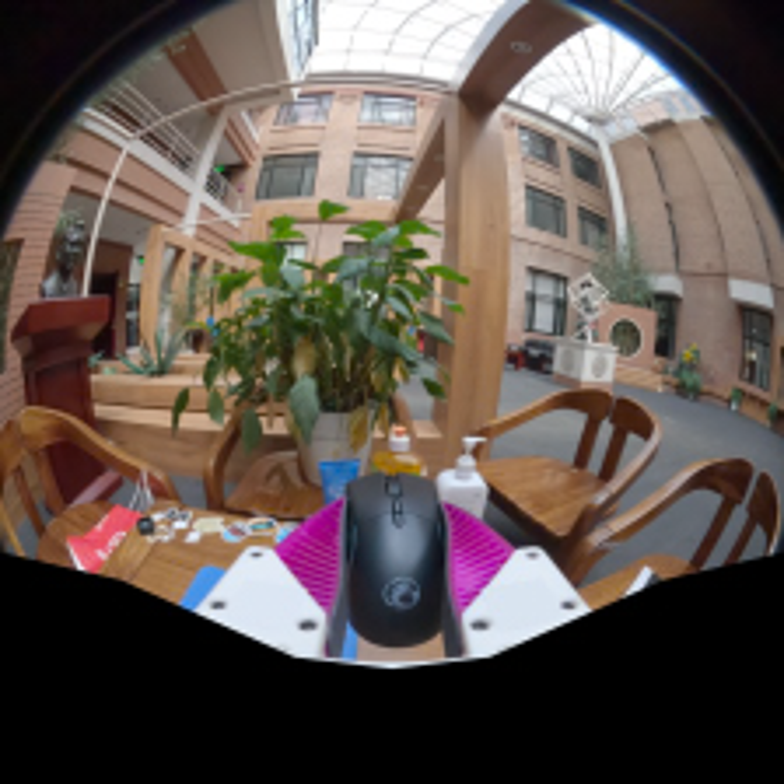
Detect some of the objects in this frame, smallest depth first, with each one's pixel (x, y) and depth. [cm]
orange liquid bottle: [397, 460], 45.6 cm
sticker: [208, 526], 46.1 cm
blue packet: [334, 474], 46.3 cm
sticker: [236, 530], 47.4 cm
white pump bottle: [463, 488], 47.5 cm
sticker: [257, 526], 49.6 cm
wooden chair: [558, 505], 86.5 cm
wooden chair: [274, 484], 92.9 cm

